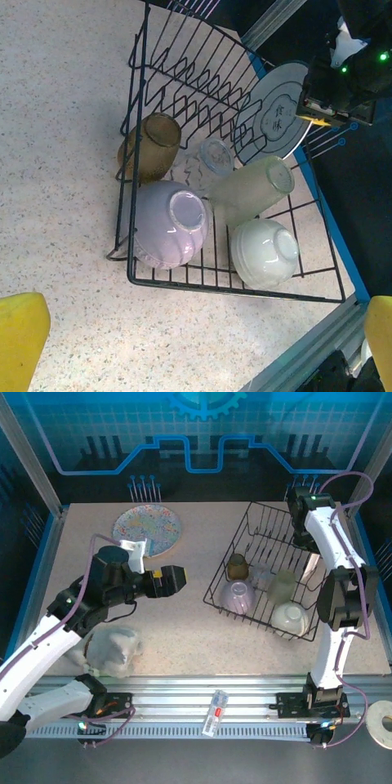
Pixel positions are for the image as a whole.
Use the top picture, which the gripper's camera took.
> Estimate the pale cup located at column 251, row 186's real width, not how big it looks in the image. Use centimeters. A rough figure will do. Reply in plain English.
For the pale cup located at column 251, row 186, the width is 7 cm.
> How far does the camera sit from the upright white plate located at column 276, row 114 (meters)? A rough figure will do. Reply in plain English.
The depth of the upright white plate located at column 276, row 114 is 0.54 m.
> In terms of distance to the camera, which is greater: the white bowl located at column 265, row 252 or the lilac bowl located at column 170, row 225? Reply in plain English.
Of the white bowl located at column 265, row 252 and the lilac bowl located at column 170, row 225, the more remote from the camera is the white bowl.
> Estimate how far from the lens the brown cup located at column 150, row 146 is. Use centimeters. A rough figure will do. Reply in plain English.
Measured from the camera, the brown cup located at column 150, row 146 is 38 cm away.
